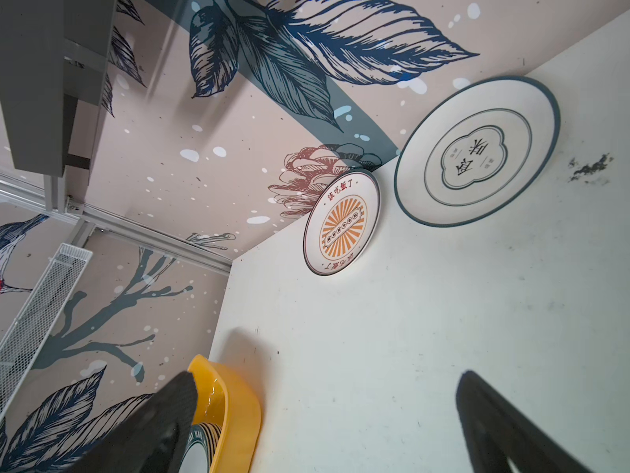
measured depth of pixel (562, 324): 20 cm
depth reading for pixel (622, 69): 22 cm
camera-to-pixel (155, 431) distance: 7 cm
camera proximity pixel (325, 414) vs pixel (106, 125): Pixel (325, 414)
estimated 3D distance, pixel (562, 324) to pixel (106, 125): 65 cm
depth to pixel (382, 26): 29 cm
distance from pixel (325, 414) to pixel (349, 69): 41 cm
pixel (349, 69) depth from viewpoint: 34 cm
